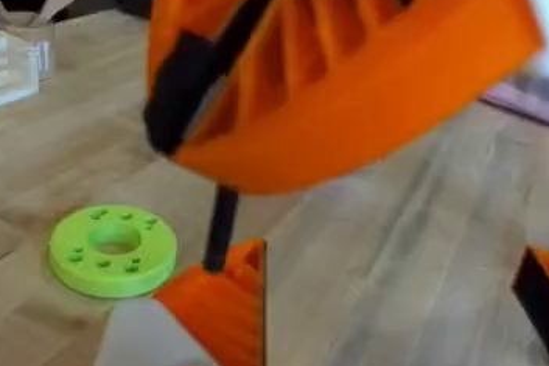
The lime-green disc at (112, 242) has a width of 0.09 m.
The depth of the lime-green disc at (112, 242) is 0.42 m.
